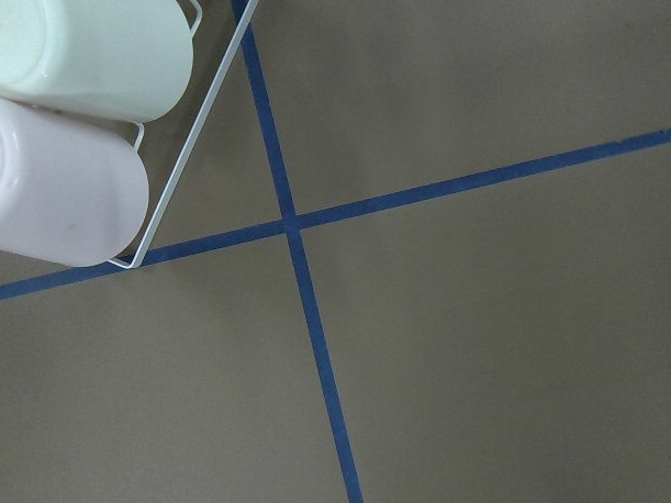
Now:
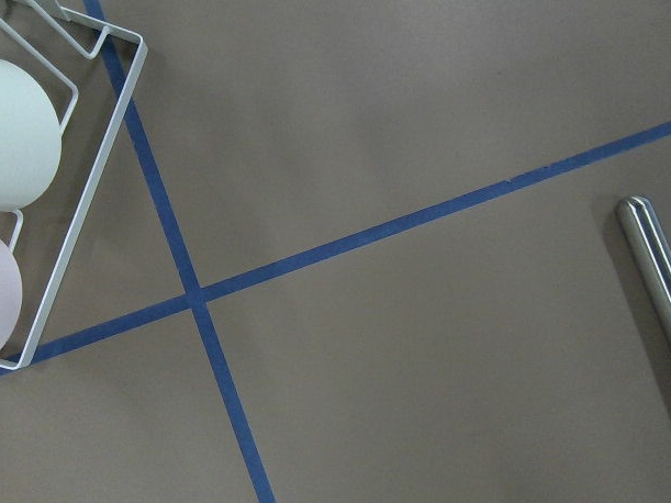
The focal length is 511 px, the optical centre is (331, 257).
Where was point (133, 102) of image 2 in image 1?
[251, 28]
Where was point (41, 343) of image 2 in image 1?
[150, 248]
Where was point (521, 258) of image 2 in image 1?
[618, 224]
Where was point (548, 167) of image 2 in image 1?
[664, 132]
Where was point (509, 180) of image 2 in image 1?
[619, 141]
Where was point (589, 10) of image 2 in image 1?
out of view
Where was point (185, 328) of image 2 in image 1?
[278, 251]
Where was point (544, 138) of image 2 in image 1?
[665, 101]
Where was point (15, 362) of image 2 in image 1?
[129, 263]
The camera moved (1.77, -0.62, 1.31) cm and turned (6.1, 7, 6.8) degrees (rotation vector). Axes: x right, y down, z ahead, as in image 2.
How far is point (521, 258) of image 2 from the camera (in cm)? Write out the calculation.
Same point in image 1: (618, 224)
Lens distortion: small
Without the rotation = (618, 224) rotated by (-6.1, -7, -6.8) degrees = (538, 251)
Parallax in x = 538 - 521 = 17 px
Pixels from centre = 538 - 331 = 207 px
Depth = (focal length * move right - pixels from centre * move ahead) / parallax = (511 * 1.77 - 207 * 1.31) / 17 = (904.47 - 271.17) / 17 = 633.3 / 17 = 37.3 cm
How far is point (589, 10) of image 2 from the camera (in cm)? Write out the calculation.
Same point in image 1: out of view, so can't triangulate
Estimated depth ≈ 38.7 cm
